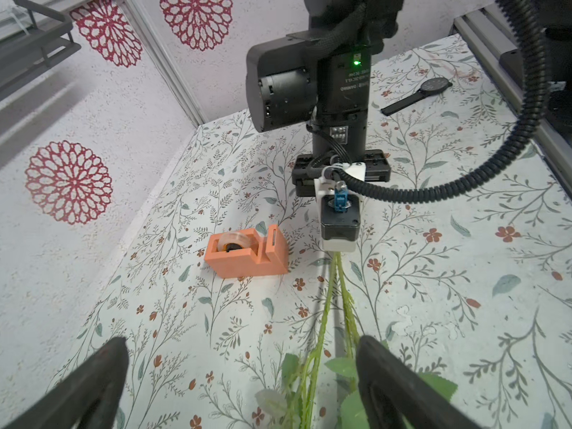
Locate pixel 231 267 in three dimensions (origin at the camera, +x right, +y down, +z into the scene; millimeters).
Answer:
(-84, 74, 351)

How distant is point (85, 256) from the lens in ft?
1.47

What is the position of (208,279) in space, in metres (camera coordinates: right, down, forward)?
(-0.133, 0.102, 0.391)

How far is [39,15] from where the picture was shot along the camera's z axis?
36.1 cm

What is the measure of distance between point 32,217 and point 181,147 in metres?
0.45

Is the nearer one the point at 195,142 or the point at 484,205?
the point at 484,205

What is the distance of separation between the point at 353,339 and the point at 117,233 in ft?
1.77

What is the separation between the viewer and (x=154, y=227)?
0.54 meters

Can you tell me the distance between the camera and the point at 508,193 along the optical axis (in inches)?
12.67

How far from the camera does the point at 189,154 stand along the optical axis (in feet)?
2.30

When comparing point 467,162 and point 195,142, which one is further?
point 195,142

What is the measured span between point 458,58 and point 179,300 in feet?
2.21

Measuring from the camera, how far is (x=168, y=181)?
652 mm

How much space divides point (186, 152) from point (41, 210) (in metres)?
0.40

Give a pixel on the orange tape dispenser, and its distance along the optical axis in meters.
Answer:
[246,252], 0.322 meters

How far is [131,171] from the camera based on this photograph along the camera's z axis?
0.57 metres

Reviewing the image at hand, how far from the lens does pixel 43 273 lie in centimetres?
37.9

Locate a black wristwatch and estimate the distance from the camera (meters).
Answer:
(419, 95), 0.488 meters

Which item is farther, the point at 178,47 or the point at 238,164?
the point at 178,47
